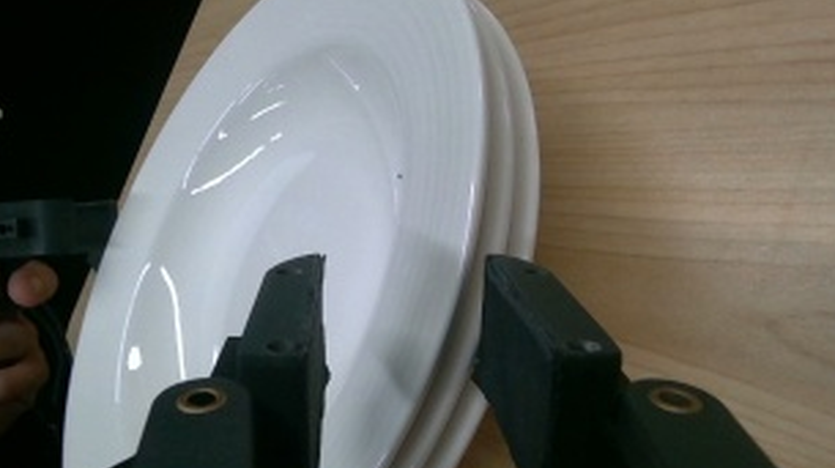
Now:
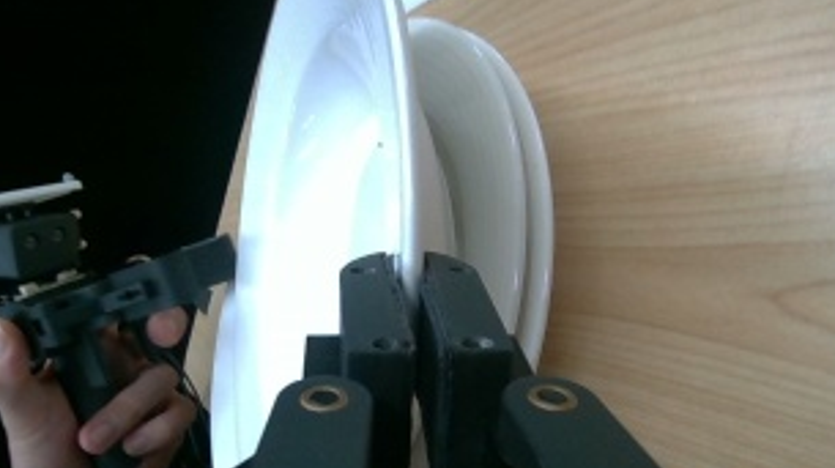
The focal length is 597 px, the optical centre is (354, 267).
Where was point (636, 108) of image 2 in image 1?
[627, 101]
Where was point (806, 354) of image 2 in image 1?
[802, 391]
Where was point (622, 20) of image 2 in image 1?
[620, 5]
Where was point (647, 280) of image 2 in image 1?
[621, 290]
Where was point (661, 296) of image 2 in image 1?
[636, 310]
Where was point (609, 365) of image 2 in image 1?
hidden
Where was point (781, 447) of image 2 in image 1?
out of view
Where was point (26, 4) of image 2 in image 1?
out of view
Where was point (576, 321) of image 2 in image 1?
hidden
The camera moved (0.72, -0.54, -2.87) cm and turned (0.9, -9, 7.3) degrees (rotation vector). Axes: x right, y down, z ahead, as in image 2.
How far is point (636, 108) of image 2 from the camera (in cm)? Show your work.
In image 1: (627, 101)
Lens distortion: small
Without the rotation = (627, 101) rotated by (-0.9, 9, -7.3) degrees = (722, 55)
Shift in x = 722 - 636 = 86 px
Pixels from centre = 722 - 354 = 368 px
Depth = (focal length · move right - pixels from centre · move ahead) / shift = (597 · 0.72 - 368 · (-2.87)) / 86 = (429.84 - (-1056.16)) / 86 = 1486 / 86 = 17.3 cm
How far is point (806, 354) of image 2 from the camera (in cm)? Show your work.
In image 1: (802, 391)
Lens distortion: small
Without the rotation = (802, 391) rotated by (-0.9, 9, -7.3) degrees = (987, 347)
Shift in x = 987 - 806 = 181 px
Pixels from centre = 987 - 354 = 633 px
Depth = (focal length · move right - pixels from centre · move ahead) / shift = (597 · 0.72 - 633 · (-2.87)) / 181 = (429.84 - (-1816.71)) / 181 = 2246.55 / 181 = 12.4 cm
